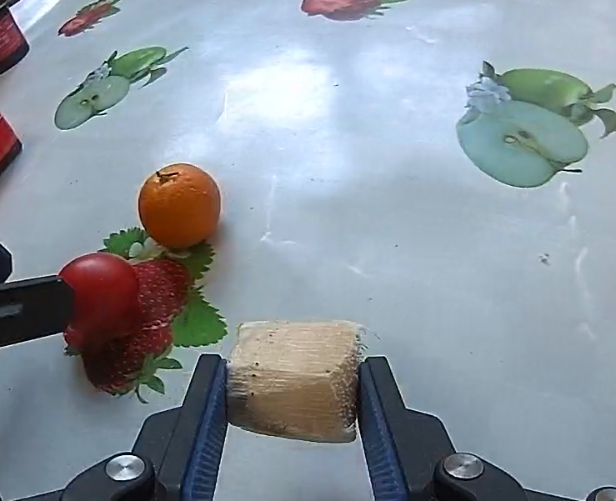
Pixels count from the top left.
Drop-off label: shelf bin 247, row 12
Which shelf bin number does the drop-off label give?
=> The drop-off label gives shelf bin 247.
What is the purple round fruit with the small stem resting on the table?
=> The round fruit with the small stem is orange, not purple, and it looks like a small orange or mandarin.
Next: the beige block at (297,379) or the spot at pixel (585,234), which is closer to the camera?
=> The beige block at (297,379) is the nearer one.
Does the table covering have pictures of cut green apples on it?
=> Yes, it does.
Which is farther out, the spot at pixel (461,27) or the spot at pixel (537,187)?
=> Looks like the spot at pixel (461,27).
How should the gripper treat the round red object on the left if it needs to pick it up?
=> Close on it gently from both sides, since it is round and could roll or get squashed.
Say the depth of the spot at pixel (323,468). No need to be exact.
=> 14 cm from the camera.
